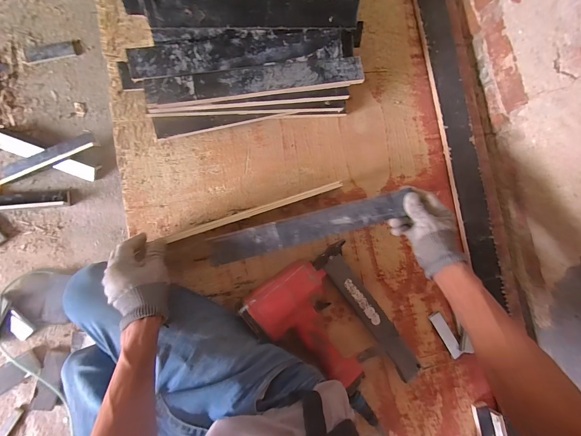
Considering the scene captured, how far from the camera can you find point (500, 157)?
2.189 ft

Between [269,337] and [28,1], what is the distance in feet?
5.63

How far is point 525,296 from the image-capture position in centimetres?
66.8

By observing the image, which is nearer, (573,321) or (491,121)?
(573,321)

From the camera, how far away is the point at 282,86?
50.0 centimetres

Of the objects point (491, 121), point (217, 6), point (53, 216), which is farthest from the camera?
point (53, 216)

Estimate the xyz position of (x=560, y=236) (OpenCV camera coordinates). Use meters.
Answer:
(0.556, 0.037, 0.562)

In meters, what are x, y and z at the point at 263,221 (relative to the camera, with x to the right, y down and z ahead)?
(-0.055, 0.005, 0.572)

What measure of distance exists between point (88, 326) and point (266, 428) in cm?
33.0

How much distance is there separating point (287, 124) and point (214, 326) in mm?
416

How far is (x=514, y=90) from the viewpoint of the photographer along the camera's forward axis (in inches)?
23.53

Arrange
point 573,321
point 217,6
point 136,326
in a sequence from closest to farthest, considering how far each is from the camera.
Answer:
point 136,326, point 217,6, point 573,321

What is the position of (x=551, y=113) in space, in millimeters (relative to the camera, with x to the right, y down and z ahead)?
(514, -206, 533)

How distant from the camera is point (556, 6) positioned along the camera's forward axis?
495 millimetres

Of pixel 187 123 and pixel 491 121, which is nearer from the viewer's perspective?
pixel 187 123

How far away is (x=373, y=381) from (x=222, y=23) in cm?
75.8

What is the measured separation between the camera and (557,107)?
52.1 centimetres

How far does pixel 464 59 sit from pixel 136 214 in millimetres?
808

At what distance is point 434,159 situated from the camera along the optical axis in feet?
2.05

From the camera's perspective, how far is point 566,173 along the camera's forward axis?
525 mm

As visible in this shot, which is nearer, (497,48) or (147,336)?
(147,336)

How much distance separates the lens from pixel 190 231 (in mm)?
489

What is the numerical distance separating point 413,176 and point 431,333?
346mm
